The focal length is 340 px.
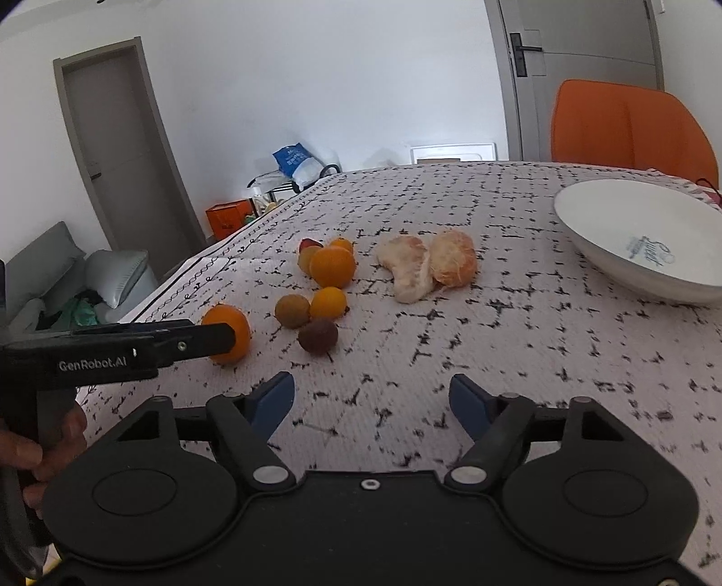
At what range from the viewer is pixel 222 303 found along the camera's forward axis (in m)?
0.298

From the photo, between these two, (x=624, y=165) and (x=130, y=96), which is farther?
(x=130, y=96)

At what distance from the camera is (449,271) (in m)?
0.234

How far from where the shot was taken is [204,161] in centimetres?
234.0

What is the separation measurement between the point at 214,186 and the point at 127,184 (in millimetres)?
753

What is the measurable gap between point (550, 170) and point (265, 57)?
2035 millimetres

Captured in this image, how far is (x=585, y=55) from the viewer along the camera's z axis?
3.369 ft

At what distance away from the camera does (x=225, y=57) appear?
1.721m

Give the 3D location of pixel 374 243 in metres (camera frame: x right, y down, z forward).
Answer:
(0.004, -0.055, 0.336)

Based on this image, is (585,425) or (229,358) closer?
(585,425)

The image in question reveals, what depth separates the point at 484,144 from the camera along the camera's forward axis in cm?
154.6

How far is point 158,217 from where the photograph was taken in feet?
7.387

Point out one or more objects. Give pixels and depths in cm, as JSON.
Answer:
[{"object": "dark brown fruit", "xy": [317, 335], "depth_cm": 21.1}, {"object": "white bowl", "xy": [641, 235], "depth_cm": 24.1}]

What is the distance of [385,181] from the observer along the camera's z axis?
517mm

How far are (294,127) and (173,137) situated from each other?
4.114 ft

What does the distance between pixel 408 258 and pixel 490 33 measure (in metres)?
1.633

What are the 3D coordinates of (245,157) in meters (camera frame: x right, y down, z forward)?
(-0.909, -1.024, 2.186)
